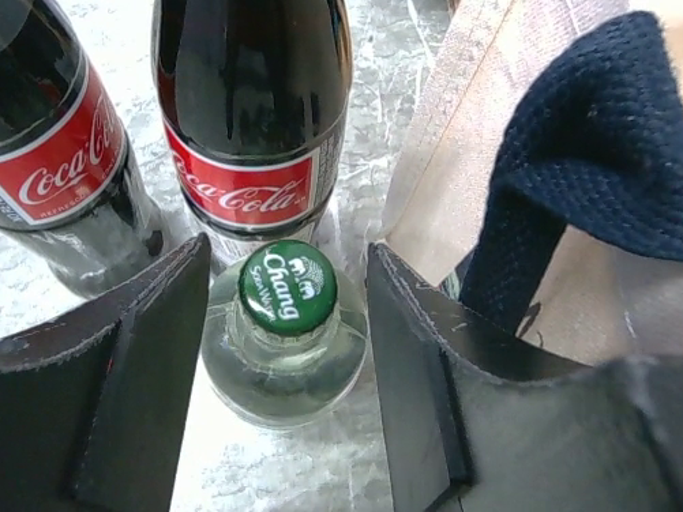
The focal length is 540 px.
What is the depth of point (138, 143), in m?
0.352
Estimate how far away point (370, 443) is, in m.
0.280
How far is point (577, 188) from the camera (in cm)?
7.0
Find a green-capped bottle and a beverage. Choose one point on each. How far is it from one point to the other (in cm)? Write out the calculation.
Green-capped bottle: pixel (285, 341), depth ≈ 14.4 cm
Beverage: pixel (251, 38), depth ≈ 12.7 cm
Difference in the image plane ≈ 7.7 cm
Depth difference = 14.4 - 12.7 = 1.7 cm
Total distance = √(difference in the image plane² + depth difference²) = √(7.7² + 1.7²) = 7.9 cm
